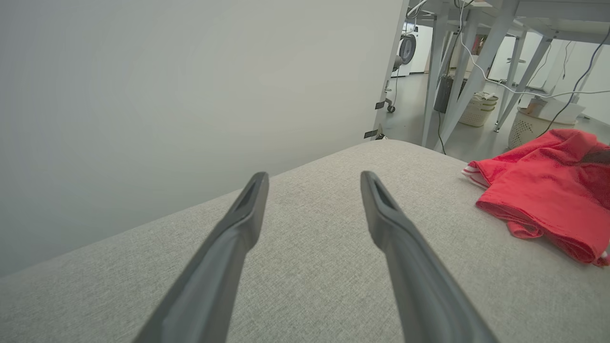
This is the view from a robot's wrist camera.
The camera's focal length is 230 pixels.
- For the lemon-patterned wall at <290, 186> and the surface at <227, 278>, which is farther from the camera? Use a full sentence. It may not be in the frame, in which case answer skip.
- skip
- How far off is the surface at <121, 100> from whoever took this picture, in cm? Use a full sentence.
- In this image, the depth of the surface at <121, 100> is roughly 34.4cm.
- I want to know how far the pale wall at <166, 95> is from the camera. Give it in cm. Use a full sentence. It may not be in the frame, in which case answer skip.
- The camera is separated from the pale wall at <166, 95> by 37.8cm.
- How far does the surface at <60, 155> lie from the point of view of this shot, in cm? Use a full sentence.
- From where the picture was taken, the surface at <60, 155> is about 32.5cm away.
